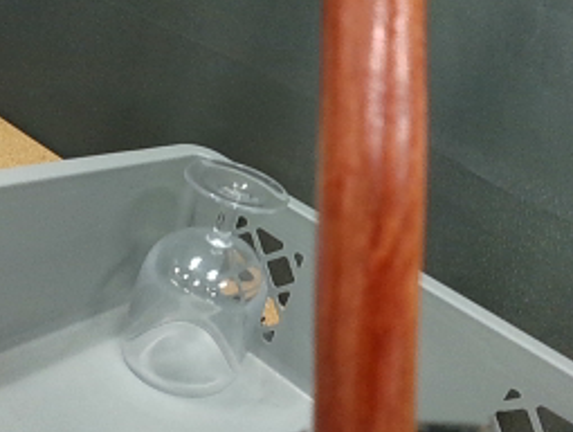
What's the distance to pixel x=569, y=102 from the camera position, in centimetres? I'd estimate 49.9 cm.
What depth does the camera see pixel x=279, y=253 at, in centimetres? Roughly 47.6 cm.
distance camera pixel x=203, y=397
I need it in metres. About 0.446 m.
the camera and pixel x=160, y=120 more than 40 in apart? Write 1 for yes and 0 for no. 0
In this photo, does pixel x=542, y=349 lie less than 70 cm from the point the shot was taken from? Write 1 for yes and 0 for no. 1
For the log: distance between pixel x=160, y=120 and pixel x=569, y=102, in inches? Approximately 15.7 in.
